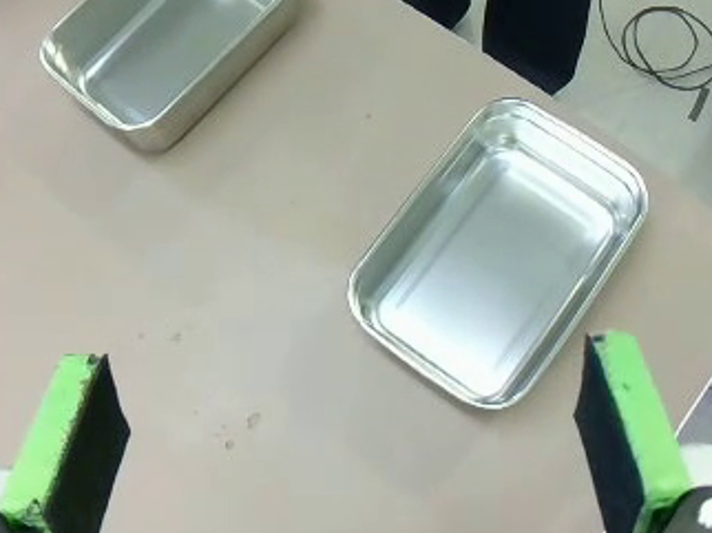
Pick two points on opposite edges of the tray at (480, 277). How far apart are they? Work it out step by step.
True size ≈ 13.7 cm
Edge pixels: (417, 190), (583, 311)
Size in pixels = sqrt((583 - 417)^2 + (311 - 190)^2) = 205 px
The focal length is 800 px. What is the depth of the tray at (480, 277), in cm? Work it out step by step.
Depth = focal length * true size / size in pixels = 800 * 13.7 / 205 = 53.5 cm
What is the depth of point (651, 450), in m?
0.102
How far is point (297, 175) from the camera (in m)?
0.567
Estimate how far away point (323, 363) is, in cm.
51.2
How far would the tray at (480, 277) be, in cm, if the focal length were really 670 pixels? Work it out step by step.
Depth = focal length * true size / size in pixels = 670 * 13.7 / 205 = 44.8 cm
